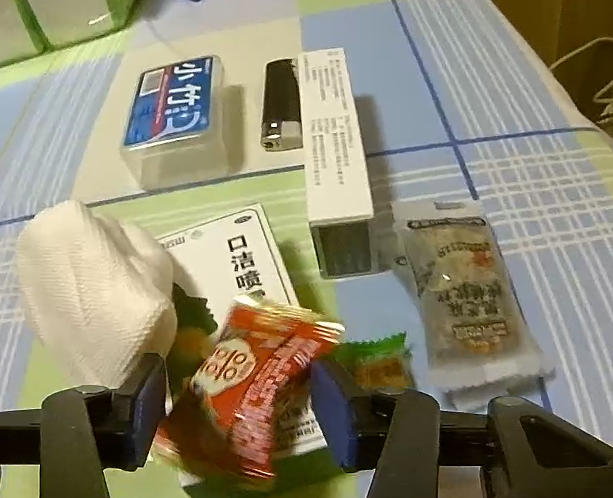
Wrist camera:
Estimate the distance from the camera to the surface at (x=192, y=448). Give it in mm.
153 millimetres or so.
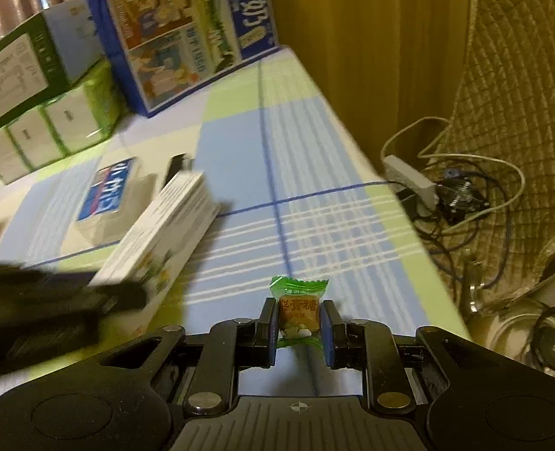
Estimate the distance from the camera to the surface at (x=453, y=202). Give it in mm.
622 millimetres or so.
